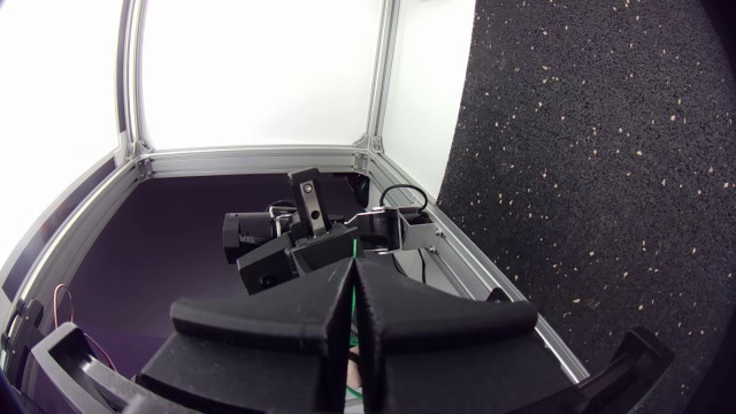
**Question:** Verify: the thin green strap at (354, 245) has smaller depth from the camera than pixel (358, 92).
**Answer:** Yes

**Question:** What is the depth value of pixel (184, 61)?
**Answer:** 53.6 centimeters

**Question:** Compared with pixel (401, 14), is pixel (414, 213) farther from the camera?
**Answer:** No

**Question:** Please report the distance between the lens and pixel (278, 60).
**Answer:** 62.9 centimeters

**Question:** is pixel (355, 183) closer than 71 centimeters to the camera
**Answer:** No

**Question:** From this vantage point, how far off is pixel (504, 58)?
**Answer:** 30.4 centimeters

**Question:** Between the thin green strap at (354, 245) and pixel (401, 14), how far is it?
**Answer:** 69.6 centimeters

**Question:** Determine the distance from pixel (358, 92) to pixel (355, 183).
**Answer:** 34.1 centimeters

